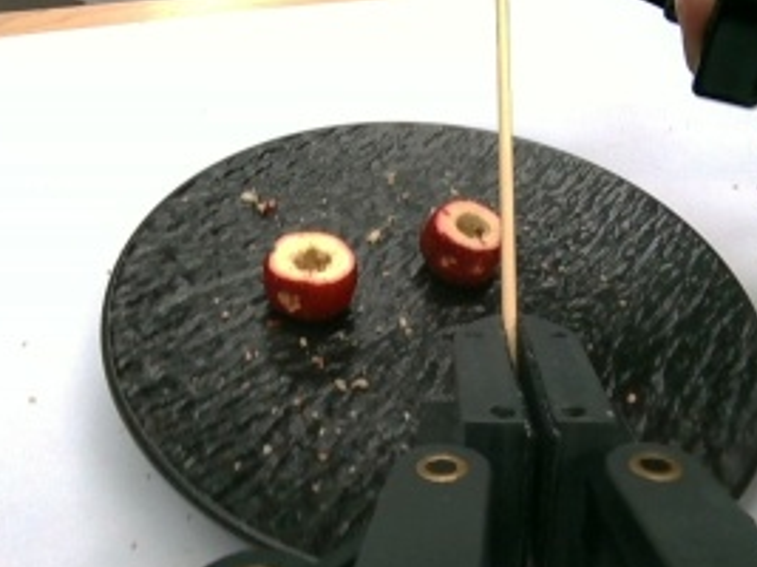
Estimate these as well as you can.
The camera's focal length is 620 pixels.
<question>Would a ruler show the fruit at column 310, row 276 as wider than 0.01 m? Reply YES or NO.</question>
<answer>YES.</answer>
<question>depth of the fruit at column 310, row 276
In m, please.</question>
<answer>0.186 m.</answer>
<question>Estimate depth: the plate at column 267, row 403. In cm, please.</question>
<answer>16.9 cm.</answer>
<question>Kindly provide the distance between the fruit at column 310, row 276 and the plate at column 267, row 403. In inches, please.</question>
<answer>1.6 in.</answer>
